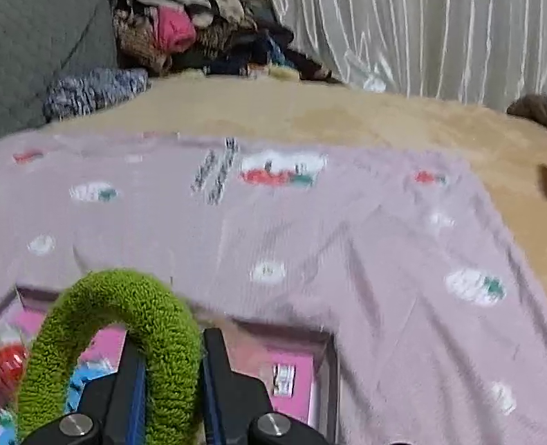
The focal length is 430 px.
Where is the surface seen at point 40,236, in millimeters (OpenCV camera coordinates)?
(-290, 17, 475)

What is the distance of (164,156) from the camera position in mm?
723

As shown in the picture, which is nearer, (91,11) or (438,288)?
(438,288)

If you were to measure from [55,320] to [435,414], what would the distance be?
0.967 ft

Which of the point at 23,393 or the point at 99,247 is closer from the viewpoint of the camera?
the point at 23,393

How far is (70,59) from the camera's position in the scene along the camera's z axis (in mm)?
1210

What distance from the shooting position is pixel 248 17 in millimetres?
1868

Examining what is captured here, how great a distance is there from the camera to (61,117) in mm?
1067

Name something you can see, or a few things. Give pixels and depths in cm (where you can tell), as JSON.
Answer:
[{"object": "green fuzzy hair ring", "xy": [104, 338]}, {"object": "tray", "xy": [301, 371], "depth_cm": 33.4}]

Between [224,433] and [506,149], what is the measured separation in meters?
1.10

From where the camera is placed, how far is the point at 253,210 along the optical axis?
1.841 ft

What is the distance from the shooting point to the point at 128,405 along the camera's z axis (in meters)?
0.08

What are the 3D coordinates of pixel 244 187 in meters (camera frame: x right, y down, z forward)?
(-0.043, -0.052, 0.633)

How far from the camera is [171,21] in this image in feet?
5.10

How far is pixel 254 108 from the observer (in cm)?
111.0

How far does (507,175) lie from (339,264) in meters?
0.56

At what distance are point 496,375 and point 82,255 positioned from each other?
1.466ft

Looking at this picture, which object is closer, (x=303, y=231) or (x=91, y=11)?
(x=303, y=231)
